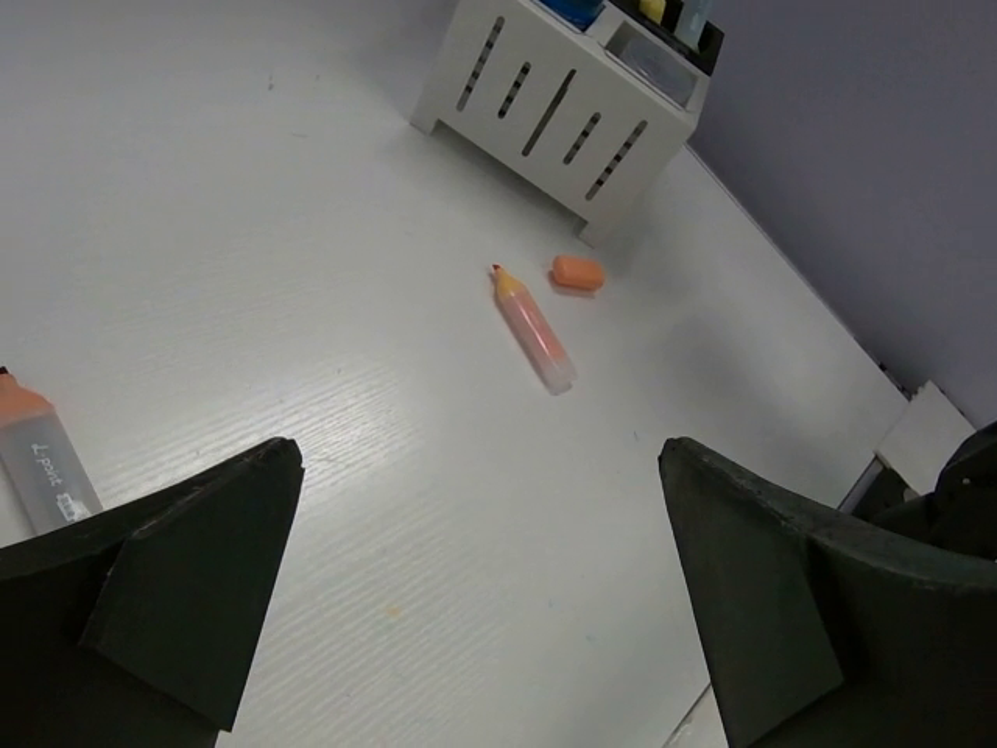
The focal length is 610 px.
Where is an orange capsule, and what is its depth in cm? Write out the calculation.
Pixel: (580, 273)
Endpoints: (553, 268), (604, 278)
Apparent span = sqrt((604 - 553)^2 + (278 - 268)^2) = 52 px
True span: about 4.2 cm
Distance = focal length * true span / apparent span = 610 * 4.2 / 52 = 49.3 cm
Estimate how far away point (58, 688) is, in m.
0.07
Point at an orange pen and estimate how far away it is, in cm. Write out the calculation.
Pixel: (546, 351)
Endpoints: (493, 266), (568, 388)
Apparent span = sqrt((568 - 493)^2 + (388 - 266)^2) = 143 px
True span: about 10.5 cm
Distance = focal length * true span / apparent span = 610 * 10.5 / 143 = 44.8 cm
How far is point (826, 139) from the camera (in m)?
0.66
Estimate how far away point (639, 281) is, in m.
0.53
